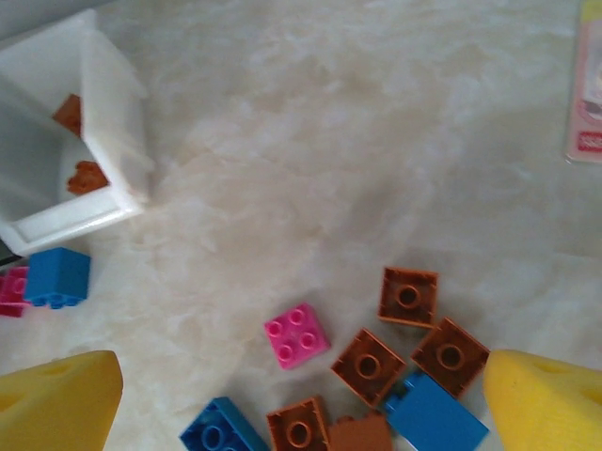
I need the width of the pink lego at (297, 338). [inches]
1.3 in

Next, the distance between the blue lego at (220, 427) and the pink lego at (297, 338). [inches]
2.8 in

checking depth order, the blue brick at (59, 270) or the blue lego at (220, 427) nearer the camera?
the blue lego

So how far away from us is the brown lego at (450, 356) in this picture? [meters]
0.203 m

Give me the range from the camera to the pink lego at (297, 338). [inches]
9.0 in

